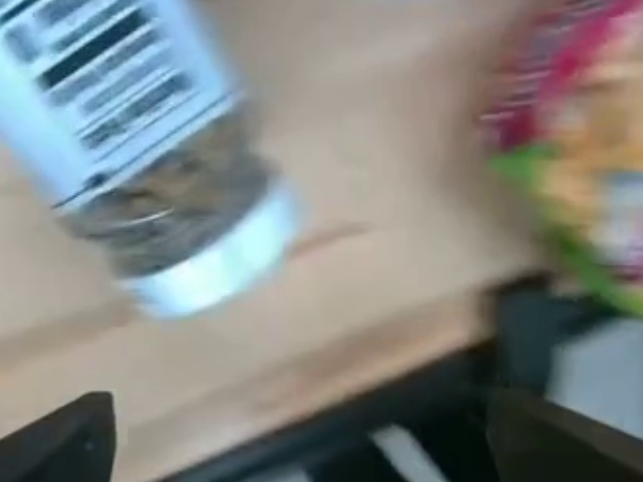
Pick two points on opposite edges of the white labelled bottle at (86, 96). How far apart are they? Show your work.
Real size ≈ 4.1 cm
Opposite edges: (15, 153), (196, 10)
Size in the image = sqrt((196 - 15)^2 + (153 - 10)^2) = 231 px
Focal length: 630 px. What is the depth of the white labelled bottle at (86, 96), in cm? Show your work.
Distance from the camera = focal length * real size / size in the image = 630 * 4.1 / 231 = 11.2 cm
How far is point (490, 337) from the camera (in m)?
0.21
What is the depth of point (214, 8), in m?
0.15
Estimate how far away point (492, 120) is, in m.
0.16
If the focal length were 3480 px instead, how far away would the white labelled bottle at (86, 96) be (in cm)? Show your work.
Distance from the camera = focal length * real size / size in the image = 3480 * 4.1 / 231 = 61.8 cm
